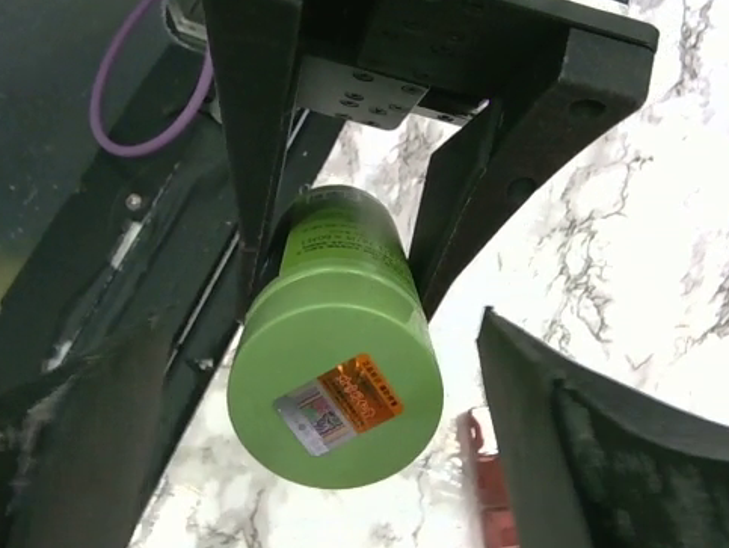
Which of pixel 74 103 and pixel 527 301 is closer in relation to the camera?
pixel 527 301

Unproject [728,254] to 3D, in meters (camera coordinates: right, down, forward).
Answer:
(0.254, -0.014, 0.418)

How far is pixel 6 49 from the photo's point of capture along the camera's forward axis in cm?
46.5

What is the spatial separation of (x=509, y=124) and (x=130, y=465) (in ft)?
0.380

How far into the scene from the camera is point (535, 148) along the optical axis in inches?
5.78

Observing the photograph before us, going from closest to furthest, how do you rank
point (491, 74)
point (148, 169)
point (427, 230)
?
point (491, 74), point (427, 230), point (148, 169)

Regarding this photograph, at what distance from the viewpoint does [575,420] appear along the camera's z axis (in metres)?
0.090

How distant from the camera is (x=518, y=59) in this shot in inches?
5.50

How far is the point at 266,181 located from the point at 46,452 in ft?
0.304

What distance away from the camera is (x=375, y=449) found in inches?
5.56

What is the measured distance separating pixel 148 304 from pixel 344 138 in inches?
7.34

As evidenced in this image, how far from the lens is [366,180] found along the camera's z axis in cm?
43.3

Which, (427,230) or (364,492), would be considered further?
(364,492)

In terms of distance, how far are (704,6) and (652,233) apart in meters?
0.213

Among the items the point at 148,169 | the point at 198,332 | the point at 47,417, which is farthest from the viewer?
the point at 148,169

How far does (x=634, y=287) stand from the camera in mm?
411

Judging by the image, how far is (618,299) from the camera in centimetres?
40.8

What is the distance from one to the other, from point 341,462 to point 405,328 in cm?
3.8

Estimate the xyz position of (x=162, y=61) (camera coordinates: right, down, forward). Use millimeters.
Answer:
(-161, -170, 461)

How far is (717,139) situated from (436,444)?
0.310m

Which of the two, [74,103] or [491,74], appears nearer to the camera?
[491,74]

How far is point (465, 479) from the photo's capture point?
1.221ft

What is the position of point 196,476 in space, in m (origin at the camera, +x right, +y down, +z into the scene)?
(-0.105, 0.126, 0.370)
